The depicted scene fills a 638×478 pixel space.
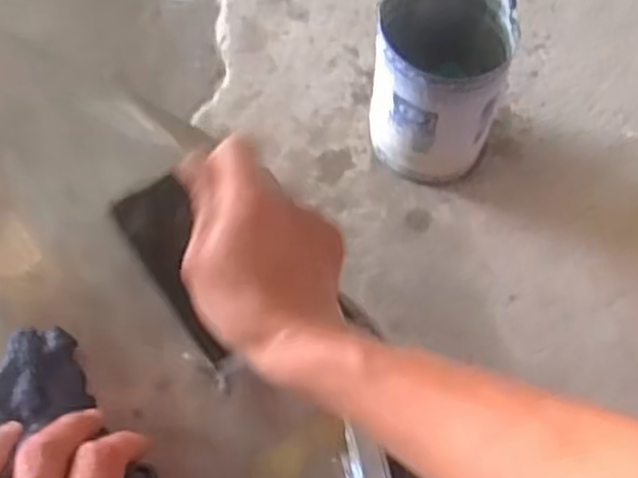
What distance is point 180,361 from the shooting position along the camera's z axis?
46.3 cm

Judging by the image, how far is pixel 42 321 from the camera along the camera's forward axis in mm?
443

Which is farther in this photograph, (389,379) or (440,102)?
(440,102)

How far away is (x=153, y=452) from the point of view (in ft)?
1.39

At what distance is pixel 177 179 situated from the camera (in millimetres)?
471

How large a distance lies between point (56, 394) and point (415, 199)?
4.551ft

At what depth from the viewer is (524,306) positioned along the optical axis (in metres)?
1.61

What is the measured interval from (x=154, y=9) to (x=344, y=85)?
0.58m

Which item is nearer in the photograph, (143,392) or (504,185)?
(143,392)

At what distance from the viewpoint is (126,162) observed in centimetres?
53.8

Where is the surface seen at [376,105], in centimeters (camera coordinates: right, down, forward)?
(13.5, -30.1, 176.2)

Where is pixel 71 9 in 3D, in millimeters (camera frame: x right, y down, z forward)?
(-649, -598, 2148)

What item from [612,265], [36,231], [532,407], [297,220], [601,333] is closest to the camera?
[532,407]

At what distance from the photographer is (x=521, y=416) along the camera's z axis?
323mm

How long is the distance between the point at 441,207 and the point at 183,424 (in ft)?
4.42

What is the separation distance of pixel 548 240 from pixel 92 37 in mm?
1267

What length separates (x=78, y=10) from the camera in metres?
2.14

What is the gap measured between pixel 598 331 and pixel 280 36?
3.594 ft

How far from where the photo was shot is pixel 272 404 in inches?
18.19

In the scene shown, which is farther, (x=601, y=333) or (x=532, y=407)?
(x=601, y=333)

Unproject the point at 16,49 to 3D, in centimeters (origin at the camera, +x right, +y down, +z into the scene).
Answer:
(-22.7, -14.1, 61.7)

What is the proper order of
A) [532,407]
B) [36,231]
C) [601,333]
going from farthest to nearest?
[601,333]
[36,231]
[532,407]

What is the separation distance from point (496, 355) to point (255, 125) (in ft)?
2.63
